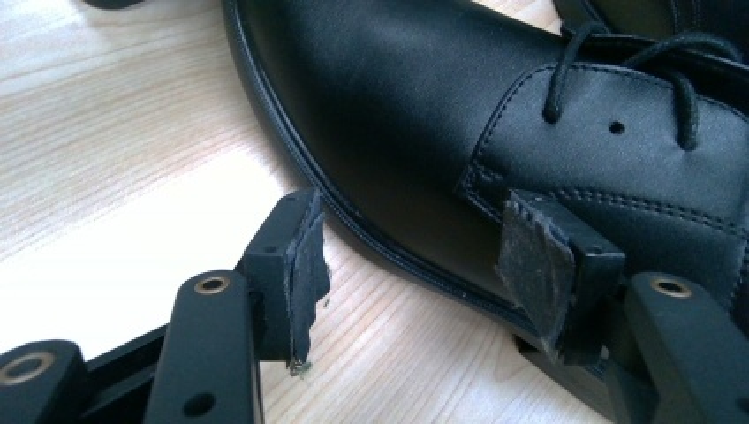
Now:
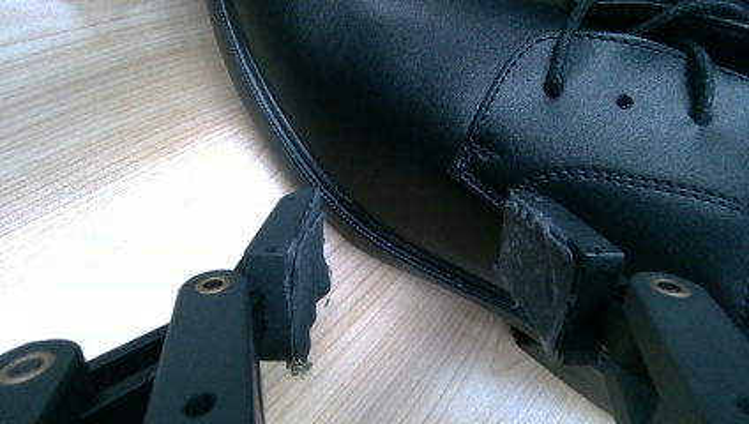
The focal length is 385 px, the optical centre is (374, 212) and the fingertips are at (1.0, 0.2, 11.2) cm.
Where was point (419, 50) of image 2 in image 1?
[426, 77]
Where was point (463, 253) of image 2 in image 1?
[468, 265]
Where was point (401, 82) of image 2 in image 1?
[410, 106]
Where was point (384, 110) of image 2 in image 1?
[393, 131]
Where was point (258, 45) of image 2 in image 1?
[275, 69]
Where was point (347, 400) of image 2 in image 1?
[357, 405]
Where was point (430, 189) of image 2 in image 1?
[436, 206]
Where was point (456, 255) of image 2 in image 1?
[461, 267]
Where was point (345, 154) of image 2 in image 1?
[356, 172]
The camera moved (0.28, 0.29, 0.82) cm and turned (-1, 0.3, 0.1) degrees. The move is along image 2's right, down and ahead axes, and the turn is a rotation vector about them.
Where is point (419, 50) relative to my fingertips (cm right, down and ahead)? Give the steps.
Same point in image 1: (426, 77)
Lens distortion: small, but there's too little parallax to triangulate reliably
Estimated depth ≈ 11.7 cm
Right of the camera = (x − centre x) × depth ÷ focal length = (419 − 374) × 11.7 ÷ 385 = 1.4 cm
Down from the camera = (y − centre y) × depth ÷ focal length = (50 − 212) × 11.7 ÷ 385 = -4.9 cm
Offset = (right, down, depth) − fingertips = (1.4, -4.9, 11.7) − (1.0, 0.2, 11.2) = (0.4, -5.1, 0.5) cm
Between the fingers? no
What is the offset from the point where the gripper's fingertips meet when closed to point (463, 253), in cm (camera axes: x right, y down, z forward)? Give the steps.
Same point in image 1: (468, 265)
Lens distortion: small
Corrected for the turn = (468, 265) rotated by (1, -0.3, -0.1) degrees = (466, 258)
Shift in y = 258 − 253 = 5 px, too small to triangulate
Estimated depth ≈ 11.8 cm
Right of the camera = (x − centre x) × depth ÷ focal length = (463 − 374) × 11.8 ÷ 385 = 2.7 cm
Down from the camera = (y − centre y) × depth ÷ focal length = (253 − 212) × 11.8 ÷ 385 = 1.3 cm
Offset = (right, down, depth) − fingertips = (2.7, 1.3, 11.8) − (1.0, 0.2, 11.2) = (1.7, 1.1, 0.6) cm
Between the fingers? maybe
